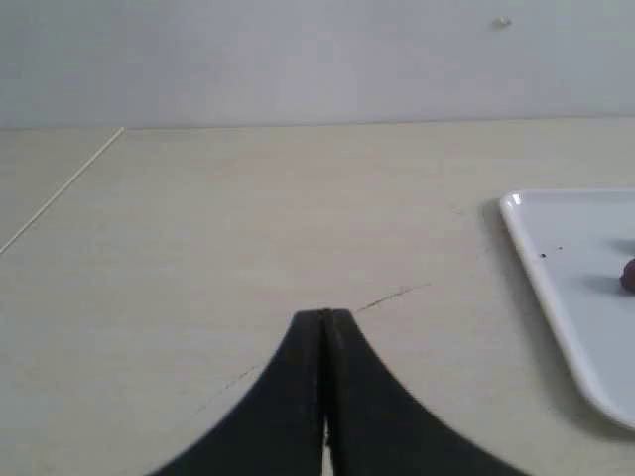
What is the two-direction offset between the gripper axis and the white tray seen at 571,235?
Go 22.2 cm to the right and 9.5 cm down.
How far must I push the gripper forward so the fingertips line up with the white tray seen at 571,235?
29.6 cm more.
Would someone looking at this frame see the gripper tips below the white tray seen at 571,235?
Yes.
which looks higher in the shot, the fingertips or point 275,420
The fingertips are higher in the shot.
